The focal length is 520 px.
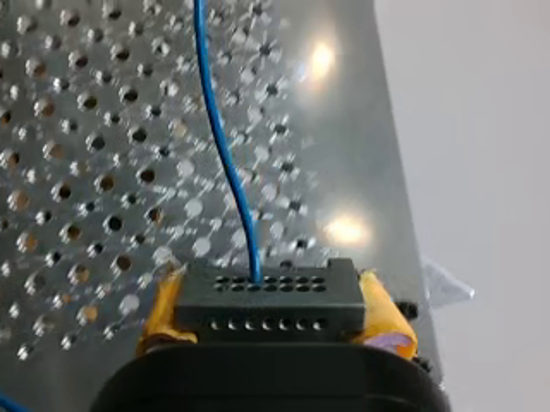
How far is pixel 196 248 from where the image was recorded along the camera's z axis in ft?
0.842

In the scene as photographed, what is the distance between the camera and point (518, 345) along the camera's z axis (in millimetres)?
303

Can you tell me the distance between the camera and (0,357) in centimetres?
24.0

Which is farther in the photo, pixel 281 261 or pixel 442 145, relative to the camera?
pixel 442 145

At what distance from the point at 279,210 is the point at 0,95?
0.144 meters

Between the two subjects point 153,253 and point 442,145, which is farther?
point 442,145

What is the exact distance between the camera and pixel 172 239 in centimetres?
25.5

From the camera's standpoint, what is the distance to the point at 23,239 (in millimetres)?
243

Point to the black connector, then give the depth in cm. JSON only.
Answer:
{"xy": [270, 301], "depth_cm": 10.7}

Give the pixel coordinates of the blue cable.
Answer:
[222, 146]

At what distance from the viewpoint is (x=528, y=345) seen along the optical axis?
11.97 inches

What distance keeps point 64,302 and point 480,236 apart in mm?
227

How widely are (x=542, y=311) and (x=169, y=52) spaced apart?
254 millimetres

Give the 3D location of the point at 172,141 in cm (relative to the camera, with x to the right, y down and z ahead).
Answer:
(-5.1, -3.2, 25.6)

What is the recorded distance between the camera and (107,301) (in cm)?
24.9

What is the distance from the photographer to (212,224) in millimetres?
259

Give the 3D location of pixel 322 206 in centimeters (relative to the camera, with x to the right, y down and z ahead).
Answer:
(2.4, 0.0, 26.9)

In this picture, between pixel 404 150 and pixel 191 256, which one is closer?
pixel 191 256
